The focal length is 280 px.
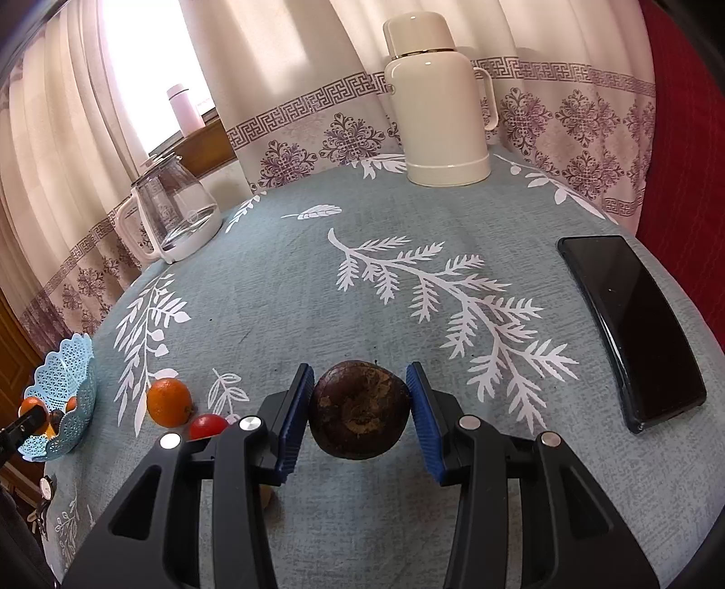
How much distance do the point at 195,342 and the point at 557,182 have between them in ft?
1.46

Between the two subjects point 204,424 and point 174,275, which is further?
point 174,275

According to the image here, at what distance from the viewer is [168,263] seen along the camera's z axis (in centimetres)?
45.7

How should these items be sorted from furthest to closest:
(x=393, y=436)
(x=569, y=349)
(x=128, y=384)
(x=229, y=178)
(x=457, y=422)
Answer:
(x=229, y=178), (x=128, y=384), (x=569, y=349), (x=393, y=436), (x=457, y=422)

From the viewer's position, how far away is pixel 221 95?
41.1 cm

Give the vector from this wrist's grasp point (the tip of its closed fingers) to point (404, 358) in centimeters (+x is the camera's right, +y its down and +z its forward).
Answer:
(2.6, -0.1, 3.4)

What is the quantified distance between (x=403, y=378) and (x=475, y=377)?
0.135ft

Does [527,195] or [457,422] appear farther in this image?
[527,195]

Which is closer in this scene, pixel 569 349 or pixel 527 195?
pixel 569 349

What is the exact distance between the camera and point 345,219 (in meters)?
0.32

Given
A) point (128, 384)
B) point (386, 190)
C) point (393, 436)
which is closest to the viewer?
point (393, 436)

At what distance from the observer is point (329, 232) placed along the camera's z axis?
31.0cm

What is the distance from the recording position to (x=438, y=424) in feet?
0.26

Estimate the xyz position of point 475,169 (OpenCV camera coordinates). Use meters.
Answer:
(0.151, -0.170, 0.316)

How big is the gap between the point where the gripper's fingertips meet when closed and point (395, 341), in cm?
5.2

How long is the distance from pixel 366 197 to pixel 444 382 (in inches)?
11.12

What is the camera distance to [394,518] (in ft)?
0.32

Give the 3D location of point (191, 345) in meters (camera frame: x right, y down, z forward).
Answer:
(-0.168, 0.047, 0.240)

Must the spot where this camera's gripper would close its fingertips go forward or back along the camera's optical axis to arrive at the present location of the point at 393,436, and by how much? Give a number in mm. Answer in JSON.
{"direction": "back", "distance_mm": 30}

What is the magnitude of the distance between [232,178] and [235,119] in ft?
0.59

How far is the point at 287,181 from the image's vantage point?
58.1 cm

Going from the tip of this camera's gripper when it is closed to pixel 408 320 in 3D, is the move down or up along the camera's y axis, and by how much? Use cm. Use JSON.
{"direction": "up", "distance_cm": 2.2}

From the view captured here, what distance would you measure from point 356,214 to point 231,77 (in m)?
0.45

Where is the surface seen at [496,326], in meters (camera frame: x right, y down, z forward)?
(0.085, 0.017, 0.159)

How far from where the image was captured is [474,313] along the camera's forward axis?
17.2cm

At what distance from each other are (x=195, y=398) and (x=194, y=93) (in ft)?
2.63

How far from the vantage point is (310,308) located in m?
0.23
